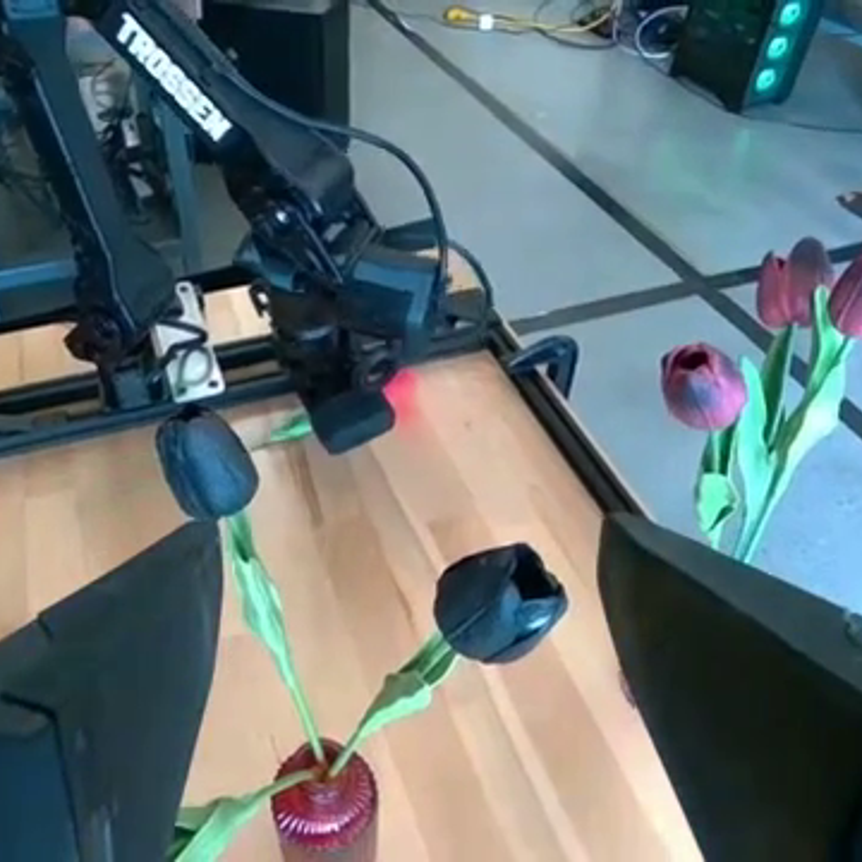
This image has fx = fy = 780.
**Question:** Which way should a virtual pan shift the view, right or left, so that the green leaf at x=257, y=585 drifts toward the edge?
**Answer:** right

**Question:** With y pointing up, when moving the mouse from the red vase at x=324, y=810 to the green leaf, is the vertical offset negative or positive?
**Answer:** positive

